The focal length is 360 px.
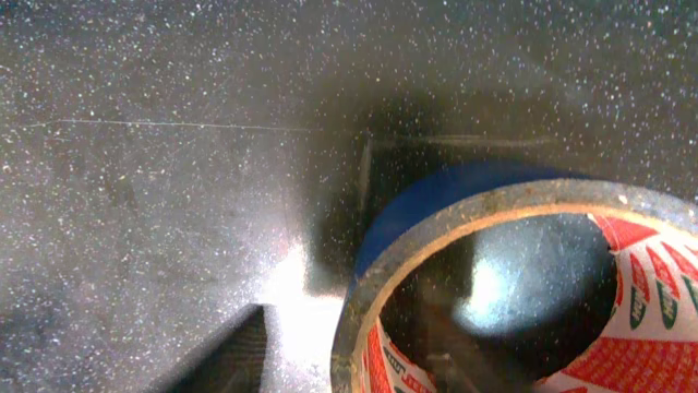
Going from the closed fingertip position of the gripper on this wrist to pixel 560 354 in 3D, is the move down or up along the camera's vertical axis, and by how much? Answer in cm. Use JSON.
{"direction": "down", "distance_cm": 2.2}

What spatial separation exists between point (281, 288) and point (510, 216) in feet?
0.30

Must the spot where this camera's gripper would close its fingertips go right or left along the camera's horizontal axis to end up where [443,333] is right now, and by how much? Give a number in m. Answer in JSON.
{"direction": "right", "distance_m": 0.023}

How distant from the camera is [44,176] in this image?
0.14 metres

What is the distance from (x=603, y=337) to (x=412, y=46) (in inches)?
4.36

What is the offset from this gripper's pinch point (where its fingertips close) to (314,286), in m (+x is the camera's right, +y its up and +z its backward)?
(-0.012, -0.002, -0.033)

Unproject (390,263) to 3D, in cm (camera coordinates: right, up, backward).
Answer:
(0.9, -1.3, -7.1)

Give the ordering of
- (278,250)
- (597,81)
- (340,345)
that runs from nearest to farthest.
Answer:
(340,345) < (597,81) < (278,250)

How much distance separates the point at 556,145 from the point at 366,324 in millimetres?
84

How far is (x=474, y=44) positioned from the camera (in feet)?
0.36

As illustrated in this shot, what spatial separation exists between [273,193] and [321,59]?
0.05 metres

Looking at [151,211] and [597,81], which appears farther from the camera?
[151,211]

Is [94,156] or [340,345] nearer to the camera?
[340,345]

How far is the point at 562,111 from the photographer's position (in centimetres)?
11.0

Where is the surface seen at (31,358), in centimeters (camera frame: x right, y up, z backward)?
(-14.1, -7.1, -15.9)

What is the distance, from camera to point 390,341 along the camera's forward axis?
4.88 inches

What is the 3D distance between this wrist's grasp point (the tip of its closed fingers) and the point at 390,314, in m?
0.04

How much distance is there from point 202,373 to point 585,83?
127 mm

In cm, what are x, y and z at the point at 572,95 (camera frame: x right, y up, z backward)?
(6.9, 3.2, -10.9)

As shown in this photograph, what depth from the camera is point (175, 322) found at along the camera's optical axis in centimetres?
14.4

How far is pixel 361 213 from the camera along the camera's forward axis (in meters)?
0.12

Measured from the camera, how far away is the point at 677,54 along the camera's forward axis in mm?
103

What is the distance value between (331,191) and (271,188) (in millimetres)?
22

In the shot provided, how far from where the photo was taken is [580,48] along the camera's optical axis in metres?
0.11

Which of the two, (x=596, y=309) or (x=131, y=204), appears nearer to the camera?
(x=596, y=309)

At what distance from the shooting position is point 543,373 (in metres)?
0.12

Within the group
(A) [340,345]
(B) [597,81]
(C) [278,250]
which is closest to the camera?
(A) [340,345]
